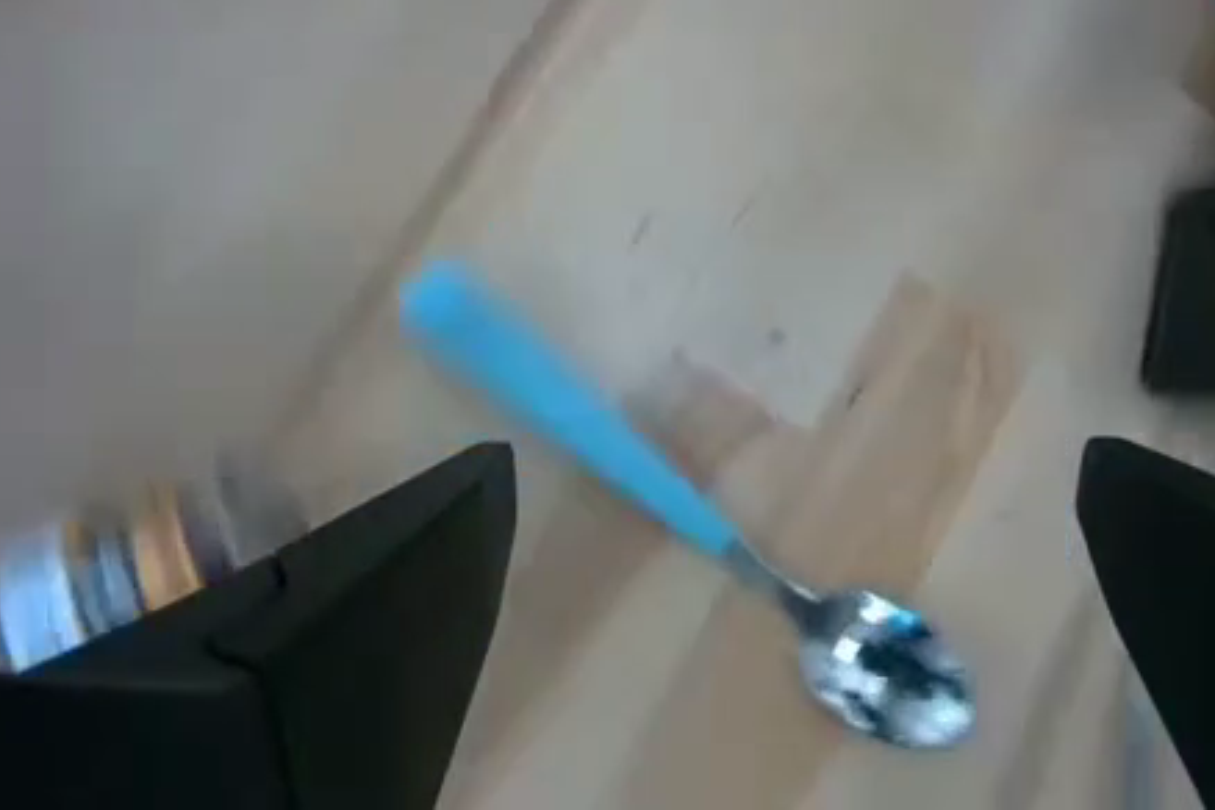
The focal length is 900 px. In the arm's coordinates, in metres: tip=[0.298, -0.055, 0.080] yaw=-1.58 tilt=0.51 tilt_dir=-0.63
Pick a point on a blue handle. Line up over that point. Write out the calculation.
Blue handle: at (461, 323)
Spot straight below the gripper: (637, 429)
Gap right in the picture ≈ -0.037 m
Gap up in the picture ≈ 0.023 m
Picture right, in the arm's axes = (cos(yaw), sin(yaw)) = (cos(-1.58), sin(-1.58)) = (-0.009, -1.000)
Picture up, in the arm's axes = (-sin(yaw), cos(yaw)) = (1.000, -0.009)
Move = gap right × picture right + gap up × picture up = -0.037 × (-0.009, -1.000) + 0.023 × (1.000, -0.009) = (0.023, 0.037) m
Goal = tip + move = (0.298, -0.055) + (0.023, 0.037) = (0.321, -0.018) m
Length of the move = √(0.023² + 0.037²) = 0.044 m
Lined up before the move (within 0.02 m)? 0.044 ≥ 0.02, so no
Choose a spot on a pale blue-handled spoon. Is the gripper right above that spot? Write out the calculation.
Pale blue-handled spoon: at (886, 675)
Spot straight below the gripper: (637, 429)
Gap right in the picture ≈ 0.060 m
Gap up in the picture ≈ -0.058 m
Picture right, in the arm's axes = (cos(yaw), sin(yaw)) = (cos(-1.58), sin(-1.58)) = (-0.009, -1.000)
Picture up, in the arm's axes = (-sin(yaw), cos(yaw)) = (1.000, -0.009)
Move = gap right × picture right + gap up × picture up = 0.060 × (-0.009, -1.000) + (-0.058) × (1.000, -0.009) = (-0.059, -0.059) m
Goal = tip + move = (0.298, -0.055) + (-0.059, -0.059) = (0.239, -0.114) m
Length of the move = √((-0.059)² + (-0.059)²) = 0.083 m
Lined up (within 0.02 m)? 0.083 ≥ 0.02, so no
